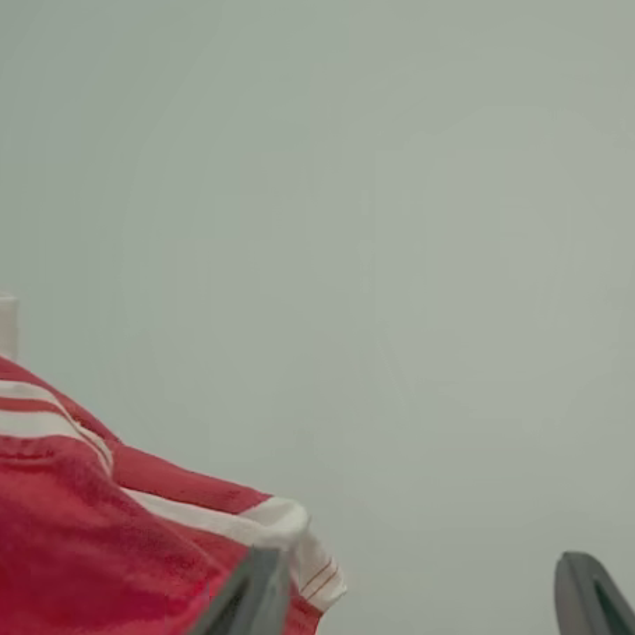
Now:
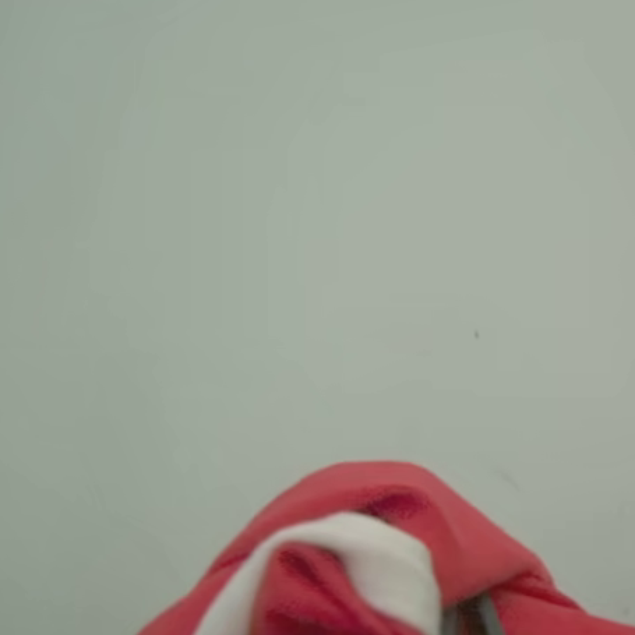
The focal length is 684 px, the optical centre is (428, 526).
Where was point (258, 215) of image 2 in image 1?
[466, 157]
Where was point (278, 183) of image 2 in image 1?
[489, 118]
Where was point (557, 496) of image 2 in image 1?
out of view
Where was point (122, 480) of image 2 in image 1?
[314, 457]
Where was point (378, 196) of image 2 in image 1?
[605, 121]
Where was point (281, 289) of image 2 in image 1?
[489, 239]
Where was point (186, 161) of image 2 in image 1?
[388, 103]
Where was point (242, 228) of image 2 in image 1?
[447, 173]
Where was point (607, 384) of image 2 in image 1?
out of view
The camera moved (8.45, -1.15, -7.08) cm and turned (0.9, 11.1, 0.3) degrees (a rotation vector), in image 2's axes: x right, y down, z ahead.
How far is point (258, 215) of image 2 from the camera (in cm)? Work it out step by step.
Match in image 1: (466, 157)
Lens distortion: small
With the camera's turn undone = (466, 157) rotated by (-0.9, -11.1, -0.3) degrees = (331, 168)
Parallax in x = 331 - 258 = 73 px
Pixels from centre = 331 - 428 = -97 px
Depth = (focal length · move right - pixels from centre · move ahead) / parallax = (684 · 8.45 - (-97) · (-7.08)) / 73 = (5779.8 - 686.76) / 73 = 5093.04 / 73 = 69.8 cm
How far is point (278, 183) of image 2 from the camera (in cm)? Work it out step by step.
Match in image 1: (489, 118)
Lens distortion: small
With the camera's turn undone = (489, 118) rotated by (-0.9, -11.1, -0.3) degrees = (354, 132)
Parallax in x = 354 - 278 = 76 px
Pixels from centre = 354 - 428 = -74 px
Depth = (focal length · move right - pixels from centre · move ahead) / parallax = (684 · 8.45 - (-74) · (-7.08)) / 76 = (5779.8 - 523.92) / 76 = 5255.88 / 76 = 69.2 cm
